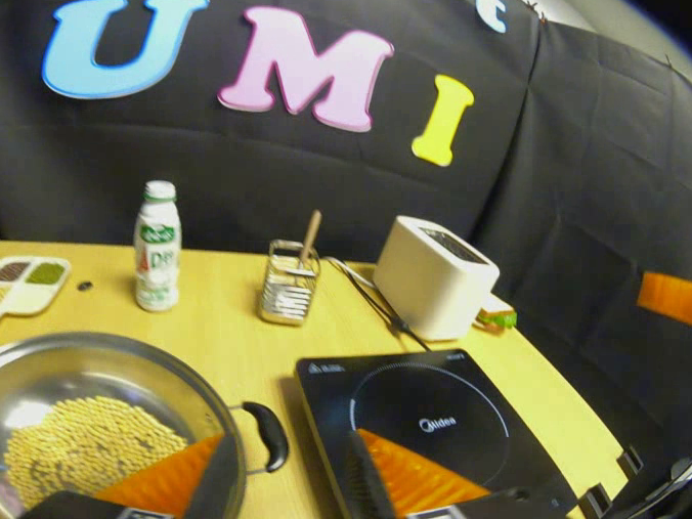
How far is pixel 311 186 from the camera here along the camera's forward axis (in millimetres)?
759

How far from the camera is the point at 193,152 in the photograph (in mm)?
614

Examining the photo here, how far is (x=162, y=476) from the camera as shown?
2.98 inches

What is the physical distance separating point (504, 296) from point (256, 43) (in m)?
1.04

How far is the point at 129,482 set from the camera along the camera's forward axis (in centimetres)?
6.6

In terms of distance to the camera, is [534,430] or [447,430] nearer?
[447,430]

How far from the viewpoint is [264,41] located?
1.772 ft

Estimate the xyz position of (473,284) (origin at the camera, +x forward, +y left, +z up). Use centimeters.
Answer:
(47.5, -19.6, -3.8)

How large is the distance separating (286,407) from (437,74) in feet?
2.98

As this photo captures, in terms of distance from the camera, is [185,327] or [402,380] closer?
[402,380]

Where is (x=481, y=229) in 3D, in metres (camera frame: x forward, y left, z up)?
(1.028, -0.455, 0.118)

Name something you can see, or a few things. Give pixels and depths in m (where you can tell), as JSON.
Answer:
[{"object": "wooden table", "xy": [266, 343], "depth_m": 0.431}, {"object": "white toaster", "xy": [435, 276], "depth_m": 0.505}, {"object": "black induction cooktop", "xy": [440, 415], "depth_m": 0.305}, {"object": "white bottle", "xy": [158, 246], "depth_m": 0.376}, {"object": "steel pot", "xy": [82, 386], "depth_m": 0.223}, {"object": "wire basket", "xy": [289, 284]}]

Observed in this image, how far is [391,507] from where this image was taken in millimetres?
74

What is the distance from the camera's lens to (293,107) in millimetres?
653

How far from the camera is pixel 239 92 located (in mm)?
588

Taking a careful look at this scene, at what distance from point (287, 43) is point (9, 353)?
2.542 ft

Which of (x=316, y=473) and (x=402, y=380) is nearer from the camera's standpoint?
(x=316, y=473)

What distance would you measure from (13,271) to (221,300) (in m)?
0.38
